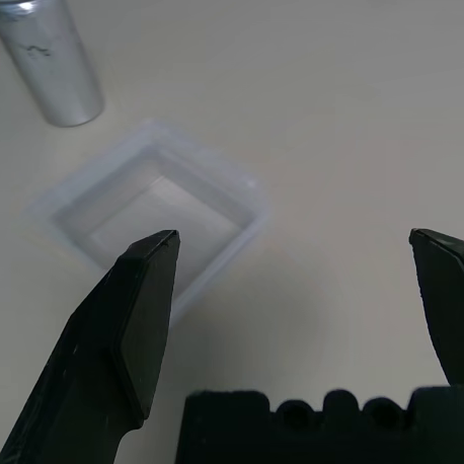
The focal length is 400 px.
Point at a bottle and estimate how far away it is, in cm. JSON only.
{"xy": [25, 8], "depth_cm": 26.8}
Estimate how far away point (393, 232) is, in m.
0.274
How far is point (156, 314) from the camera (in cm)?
10.2
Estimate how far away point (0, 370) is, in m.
0.221
